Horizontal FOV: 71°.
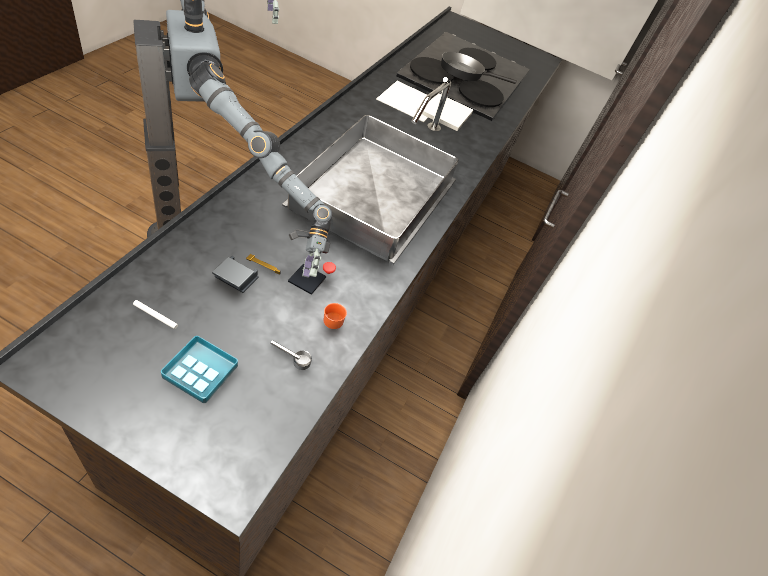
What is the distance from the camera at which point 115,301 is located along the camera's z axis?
171.3 centimetres

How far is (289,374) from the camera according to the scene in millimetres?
1679

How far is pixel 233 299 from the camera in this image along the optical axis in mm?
1813

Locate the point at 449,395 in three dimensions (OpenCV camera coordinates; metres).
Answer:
(0.345, 0.566, 2.833)

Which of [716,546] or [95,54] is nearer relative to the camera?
[716,546]

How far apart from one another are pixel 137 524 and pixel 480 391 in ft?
4.936

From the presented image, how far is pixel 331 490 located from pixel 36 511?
1.163 m

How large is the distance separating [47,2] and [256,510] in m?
3.786

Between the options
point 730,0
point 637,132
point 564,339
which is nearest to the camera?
point 564,339

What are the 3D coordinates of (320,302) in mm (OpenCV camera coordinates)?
(-222, 51, 1882)

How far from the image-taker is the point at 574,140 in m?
4.063

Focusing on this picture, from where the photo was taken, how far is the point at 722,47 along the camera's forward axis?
3.934 feet

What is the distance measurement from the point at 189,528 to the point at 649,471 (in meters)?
1.767

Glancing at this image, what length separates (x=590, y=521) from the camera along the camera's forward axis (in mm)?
575

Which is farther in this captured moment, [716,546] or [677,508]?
[677,508]

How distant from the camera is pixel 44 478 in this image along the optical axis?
2.184m

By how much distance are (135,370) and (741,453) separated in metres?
1.554

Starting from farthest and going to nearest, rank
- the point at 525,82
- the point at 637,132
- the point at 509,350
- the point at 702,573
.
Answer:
the point at 525,82, the point at 509,350, the point at 637,132, the point at 702,573

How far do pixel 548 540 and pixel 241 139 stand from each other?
3.638m

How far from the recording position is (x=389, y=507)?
7.874ft

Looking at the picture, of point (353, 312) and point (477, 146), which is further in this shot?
point (477, 146)

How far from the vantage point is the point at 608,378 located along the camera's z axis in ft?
2.509

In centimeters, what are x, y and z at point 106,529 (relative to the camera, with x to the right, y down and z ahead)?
(-109.1, 95.0, 211.6)
